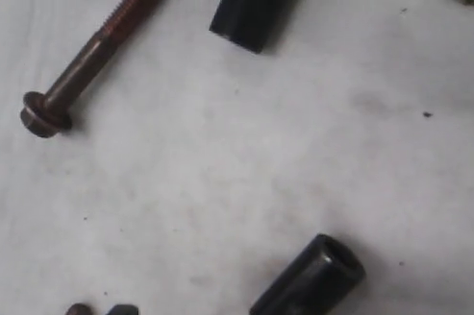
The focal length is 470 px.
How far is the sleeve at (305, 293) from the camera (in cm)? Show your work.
True size ≈ 1.8 cm
Edge pixels: (282, 271), (325, 313)
Size in pixels = sqrt((325 - 282)^2 + (313 - 271)^2) = 60 px
Depth = focal length * true size / size in pixels = 470 * 1.8 / 60 = 14.1 cm
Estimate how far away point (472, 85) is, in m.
0.13
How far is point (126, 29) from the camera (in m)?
0.17
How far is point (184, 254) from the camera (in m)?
0.17
